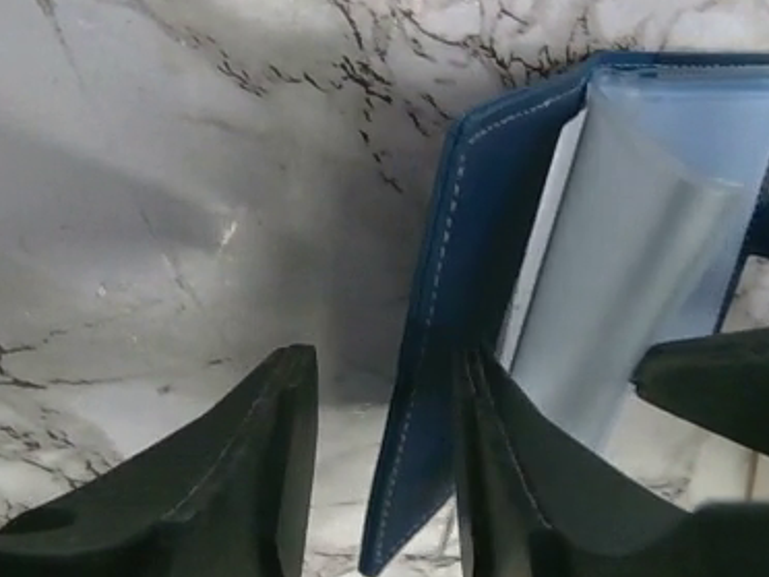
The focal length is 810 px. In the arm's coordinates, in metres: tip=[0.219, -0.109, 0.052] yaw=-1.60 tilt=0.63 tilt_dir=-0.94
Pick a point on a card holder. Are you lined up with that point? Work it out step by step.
Card holder: at (687, 96)
Going straight down, the gripper lands at: (296, 269)
Gap right in the picture ≈ 0.094 m
Gap up in the picture ≈ 0.030 m
Picture right, in the arm's axes = (cos(yaw), sin(yaw)) = (cos(-1.60), sin(-1.60)) = (-0.029, -1.000)
Picture up, in the arm's axes = (-sin(yaw), cos(yaw)) = (1.000, -0.029)
Move = gap right × picture right + gap up × picture up = 0.094 × (-0.029, -1.000) + 0.030 × (1.000, -0.029) = (0.027, -0.095) m
New position = tip + move = (0.219, -0.109) + (0.027, -0.095) = (0.246, -0.204) m
Length of the move = √(0.027² + (-0.095)²) = 0.099 m
Lined up (within 0.02 m)? 0.099 ≥ 0.02, so no
